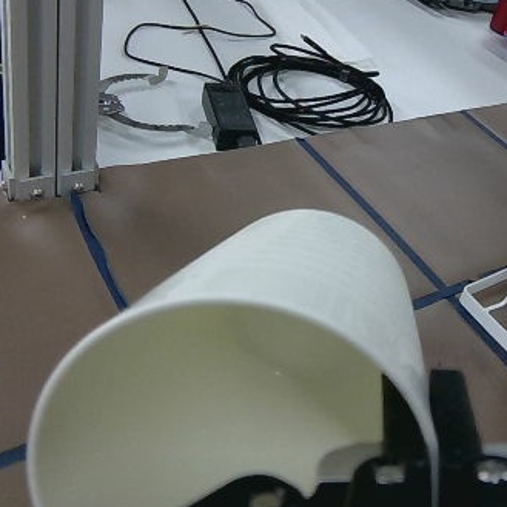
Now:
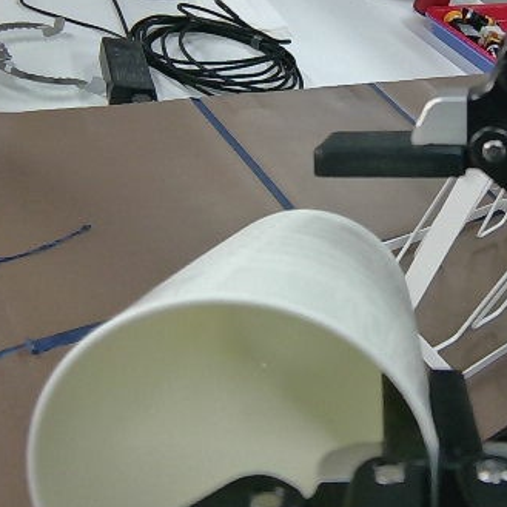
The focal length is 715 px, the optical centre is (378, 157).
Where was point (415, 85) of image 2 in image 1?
[505, 109]
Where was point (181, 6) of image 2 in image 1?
[272, 47]
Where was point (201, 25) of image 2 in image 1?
[291, 63]
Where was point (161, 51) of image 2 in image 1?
[257, 92]
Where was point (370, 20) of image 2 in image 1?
[449, 44]
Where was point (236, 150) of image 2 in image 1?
[344, 187]
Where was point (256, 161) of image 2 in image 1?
[364, 196]
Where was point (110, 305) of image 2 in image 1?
hidden
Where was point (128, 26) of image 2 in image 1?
[225, 70]
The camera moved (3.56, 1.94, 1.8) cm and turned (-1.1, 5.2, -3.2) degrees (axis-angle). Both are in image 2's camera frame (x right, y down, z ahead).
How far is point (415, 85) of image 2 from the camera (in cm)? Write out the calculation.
In image 1: (505, 109)
Lens distortion: small
Corrected for the turn = (505, 109) rotated by (1.1, -5.2, 3.2) degrees = (442, 101)
Parallax in x = 442 - 415 = 27 px
Pixels from centre = 442 - 378 = 64 px
Depth = (focal length × move right - pixels from centre × move ahead) / parallax = (715 × 3.56 - 64 × 1.8) / 27 = (2545.4 - 115.2) / 27 = 2430.2 / 27 = 90.0 cm
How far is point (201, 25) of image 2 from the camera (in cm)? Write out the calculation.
In image 1: (291, 63)
Lens distortion: small
Corrected for the turn = (291, 63) rotated by (1.1, -5.2, 3.2) degrees = (230, 41)
Parallax in x = 230 - 201 = 29 px
Pixels from centre = 230 - 378 = -148 px
Depth = (focal length × move right - pixels from centre × move ahead) / parallax = (715 × 3.56 - (-148) × 1.8) / 29 = (2545.4 - (-266.4)) / 29 = 2811.8 / 29 = 97.0 cm
